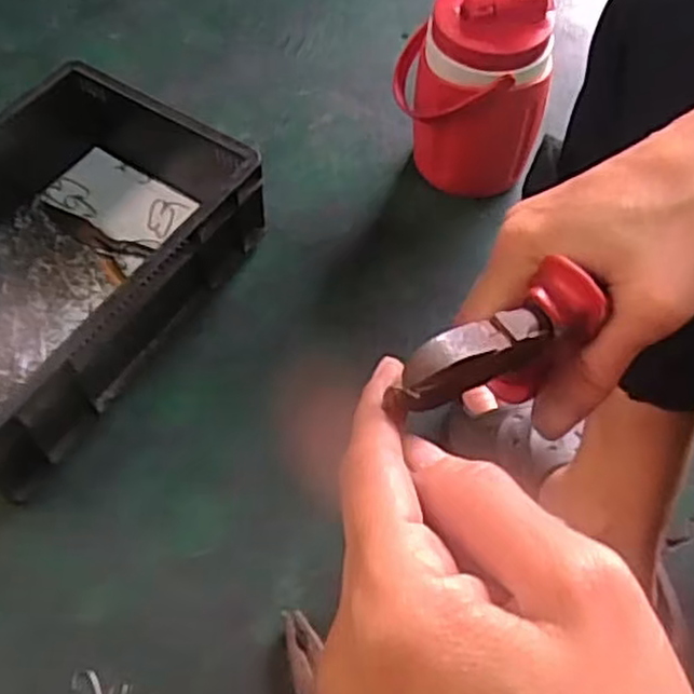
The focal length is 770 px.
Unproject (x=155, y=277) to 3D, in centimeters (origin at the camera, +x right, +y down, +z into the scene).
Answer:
(-15.6, -5.9, 62.7)

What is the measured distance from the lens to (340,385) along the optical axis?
2.298ft

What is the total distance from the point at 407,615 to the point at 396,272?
605mm

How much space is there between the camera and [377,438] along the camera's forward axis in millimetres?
206

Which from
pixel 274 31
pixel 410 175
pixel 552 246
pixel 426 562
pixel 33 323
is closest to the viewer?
pixel 426 562

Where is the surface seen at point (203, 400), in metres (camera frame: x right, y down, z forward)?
(-0.124, 0.041, 0.684)

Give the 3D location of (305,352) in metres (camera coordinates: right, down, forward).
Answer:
(-0.038, 0.000, 0.718)

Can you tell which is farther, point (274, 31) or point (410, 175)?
point (274, 31)

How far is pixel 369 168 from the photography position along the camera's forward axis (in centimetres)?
81.1

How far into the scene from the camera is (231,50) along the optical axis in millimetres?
909

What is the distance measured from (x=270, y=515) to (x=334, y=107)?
460mm

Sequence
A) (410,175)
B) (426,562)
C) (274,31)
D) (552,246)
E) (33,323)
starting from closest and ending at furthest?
(426,562), (552,246), (33,323), (410,175), (274,31)

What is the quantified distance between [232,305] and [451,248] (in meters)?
0.22

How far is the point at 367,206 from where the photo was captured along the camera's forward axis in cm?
78.5

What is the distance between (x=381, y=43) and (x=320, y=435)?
1.716 feet

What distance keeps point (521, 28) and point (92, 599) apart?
563mm

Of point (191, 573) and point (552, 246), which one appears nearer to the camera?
point (552, 246)

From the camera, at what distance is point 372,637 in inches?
6.68

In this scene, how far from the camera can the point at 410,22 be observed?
37.26 inches

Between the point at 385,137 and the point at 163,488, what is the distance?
0.43 m

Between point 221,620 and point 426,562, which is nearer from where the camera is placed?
point 426,562

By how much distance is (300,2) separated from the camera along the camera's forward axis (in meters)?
0.95

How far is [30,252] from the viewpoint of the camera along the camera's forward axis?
29.40 inches
